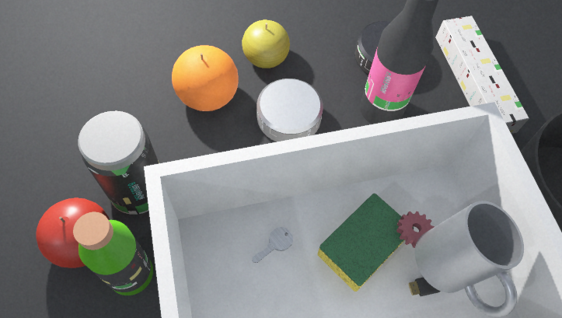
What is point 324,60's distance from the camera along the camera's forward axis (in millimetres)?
714

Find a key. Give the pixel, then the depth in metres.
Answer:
(276, 242), 0.580 metres

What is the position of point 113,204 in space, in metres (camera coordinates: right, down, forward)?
(-0.197, 0.054, 0.593)

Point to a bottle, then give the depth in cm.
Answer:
(113, 253), 45.5 cm

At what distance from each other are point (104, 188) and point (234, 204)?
0.476 ft

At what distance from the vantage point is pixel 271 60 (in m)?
0.67

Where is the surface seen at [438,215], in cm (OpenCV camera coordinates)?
(19.2, 6.9, 60.5)

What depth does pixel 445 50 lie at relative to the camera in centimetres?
71.9

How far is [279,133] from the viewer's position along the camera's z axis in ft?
2.04

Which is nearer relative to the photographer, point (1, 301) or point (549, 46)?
point (1, 301)

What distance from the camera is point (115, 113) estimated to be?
1.671 feet

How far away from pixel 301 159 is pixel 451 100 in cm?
28.1

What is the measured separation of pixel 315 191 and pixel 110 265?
25.6cm

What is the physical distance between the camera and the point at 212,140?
25.46 inches

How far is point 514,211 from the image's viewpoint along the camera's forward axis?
20.53 inches

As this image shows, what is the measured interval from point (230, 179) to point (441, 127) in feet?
0.77

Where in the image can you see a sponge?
(362, 242)

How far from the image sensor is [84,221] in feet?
1.44

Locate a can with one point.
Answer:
(289,110)
